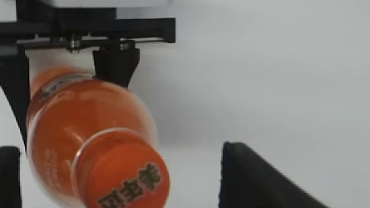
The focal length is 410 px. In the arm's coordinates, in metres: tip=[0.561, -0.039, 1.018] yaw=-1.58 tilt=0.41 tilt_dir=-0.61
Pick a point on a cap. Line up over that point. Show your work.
Cap: pixel (124, 189)
Spot straight below the gripper: (119, 171)
Gap right in the picture: about 0.001 m
Gap up in the picture: about -0.006 m
Picture right, in the arm's axes = (cos(yaw), sin(yaw)) = (cos(-1.58), sin(-1.58)) = (-0.009, -1.000)
Picture up, in the arm's axes = (-sin(yaw), cos(yaw)) = (1.000, -0.009)
Move = gap right * picture right + gap up * picture up = 0.001 * (-0.009, -1.000) + (-0.006) * (1.000, -0.009) = (-0.006, -0.001) m
Target = tip + move = (0.561, -0.039) + (-0.006, -0.001) = (0.555, -0.040) m
Distance to move = sqrt((-0.006)^2 + (-0.001)^2) = 0.006 m
Lined up to begin with (within 0.02 m)? 0.006 < 0.02, so yes
